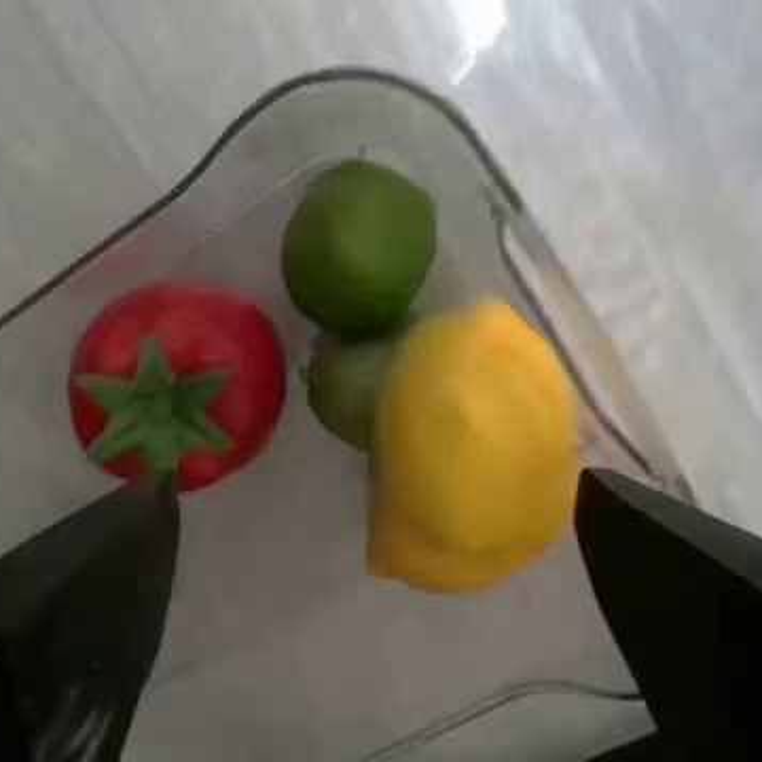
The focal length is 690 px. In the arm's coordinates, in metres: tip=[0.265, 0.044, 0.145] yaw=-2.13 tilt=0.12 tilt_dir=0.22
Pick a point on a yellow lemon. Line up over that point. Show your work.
Yellow lemon: at (470, 443)
Going straight down, the gripper lands at: (382, 369)
Offset right in the picture ≈ 0.023 m
Offset up in the picture ≈ -0.015 m
Picture right, in the arm's axes = (cos(yaw), sin(yaw)) = (cos(-2.13), sin(-2.13)) = (-0.531, -0.848)
Picture up, in the arm's axes = (-sin(yaw), cos(yaw)) = (0.848, -0.531)
Move = offset right · picture right + offset up · picture up = 0.023 · (-0.531, -0.848) + (-0.015) · (0.848, -0.531) = (-0.025, -0.012) m
Target = tip + move = (0.265, 0.044) + (-0.025, -0.012) = (0.240, 0.032) m
Length of the move = √((-0.025)² + (-0.012)²) = 0.028 m
Lined up already (within 0.02 m)? 0.028 ≥ 0.02, so no
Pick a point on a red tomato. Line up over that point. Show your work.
Red tomato: at (176, 382)
Going straight down, the gripper lands at: (382, 369)
Offset right in the picture ≈ -0.056 m
Offset up in the picture ≈ -0.002 m
Picture right, in the arm's axes = (cos(yaw), sin(yaw)) = (cos(-2.13), sin(-2.13)) = (-0.531, -0.848)
Picture up, in the arm's axes = (-sin(yaw), cos(yaw)) = (0.848, -0.531)
Move = offset right · picture right + offset up · picture up = -0.056 · (-0.531, -0.848) + (-0.002) · (0.848, -0.531) = (0.028, 0.049) m
Target = tip + move = (0.265, 0.044) + (0.028, 0.049) = (0.293, 0.093) m
Length of the move = √(0.028² + 0.049²) = 0.056 m
Lined up already (within 0.02 m)? 0.056 ≥ 0.02, so no
